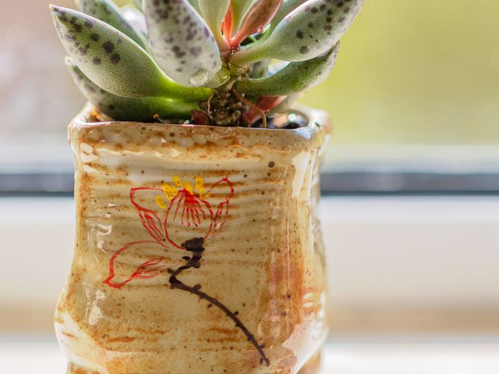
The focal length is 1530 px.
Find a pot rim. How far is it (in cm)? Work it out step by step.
Location: (206, 131)
Endpoints: (69, 124), (329, 129)
Size in the image = √((329 − 69)² + (129 − 124)²) = 260 px
Real size ≈ 6.3 cm
Depth = focal length × real size ÷ size in the image = 1530 × 6.3 ÷ 260 = 37.1 cm
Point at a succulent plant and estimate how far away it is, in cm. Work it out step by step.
Location: (208, 30)
Endpoints: (64, 46), (357, 15)
Size in the image = √((357 − 64)² + (46 − 15)²) = 295 px
Real size ≈ 7.1 cm
Depth = focal length × real size ÷ size in the image = 1530 × 7.1 ÷ 295 = 36.8 cm
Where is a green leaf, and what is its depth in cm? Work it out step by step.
Location: (115, 59)
Endpoints: (50, 13), (203, 100)
Size in the image = √((203 − 50)² + (100 − 13)²) = 176 px
Real size ≈ 4.1 cm
Depth = focal length × real size ÷ size in the image = 1530 × 4.1 ÷ 176 = 35.6 cm
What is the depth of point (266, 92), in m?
0.373
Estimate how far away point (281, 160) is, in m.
0.369
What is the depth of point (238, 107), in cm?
37.2
